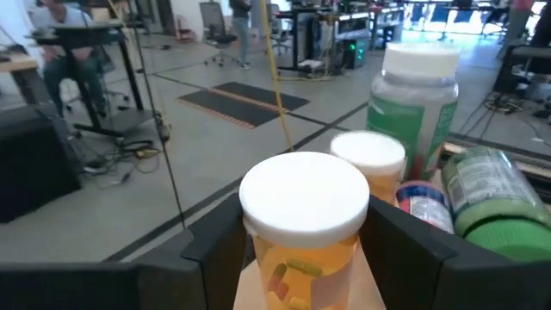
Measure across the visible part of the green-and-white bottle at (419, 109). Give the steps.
Real size ≈ 5.9 cm
Opposite edges: (370, 104), (453, 114)
Apparent size = √((453 − 370)² + (114 − 104)²) = 84 px
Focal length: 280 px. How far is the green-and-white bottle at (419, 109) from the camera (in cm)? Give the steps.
Depth = focal length × real size / apparent size = 280 × 5.9 / 84 = 19.7 cm
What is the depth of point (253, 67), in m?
4.88
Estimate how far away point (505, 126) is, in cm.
268.7
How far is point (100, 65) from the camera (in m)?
2.42
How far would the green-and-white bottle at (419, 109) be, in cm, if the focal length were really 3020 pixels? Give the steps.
Depth = focal length × real size / apparent size = 3020 × 5.9 / 84 = 212.1 cm
